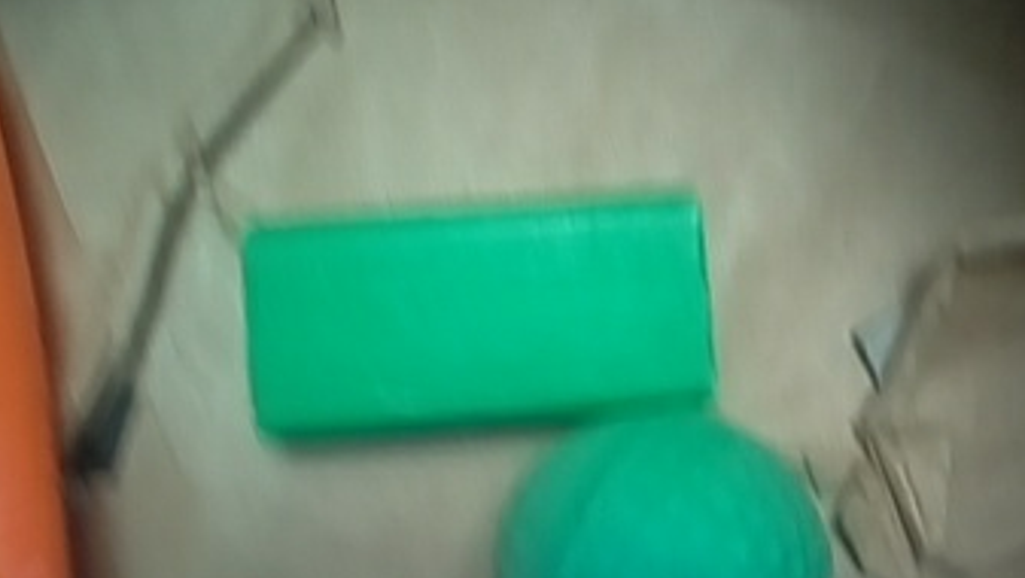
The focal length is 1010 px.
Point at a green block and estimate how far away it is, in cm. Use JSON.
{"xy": [479, 311], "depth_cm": 13.2}
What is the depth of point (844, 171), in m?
0.15
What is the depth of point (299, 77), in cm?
14.9
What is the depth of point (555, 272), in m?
0.13
